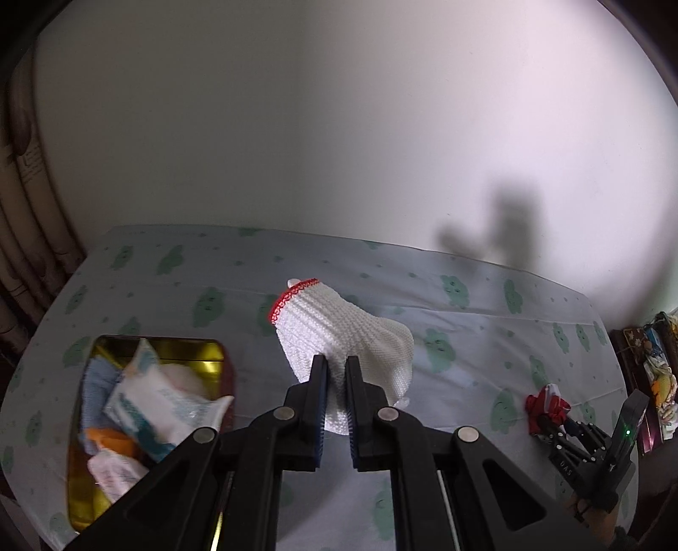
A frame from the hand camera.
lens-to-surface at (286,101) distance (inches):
10.7
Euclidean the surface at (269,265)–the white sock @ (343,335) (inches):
11.0
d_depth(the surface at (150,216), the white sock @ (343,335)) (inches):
11.6
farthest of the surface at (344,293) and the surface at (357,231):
surface at (357,231)
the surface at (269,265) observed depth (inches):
14.9
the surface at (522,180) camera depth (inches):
11.9
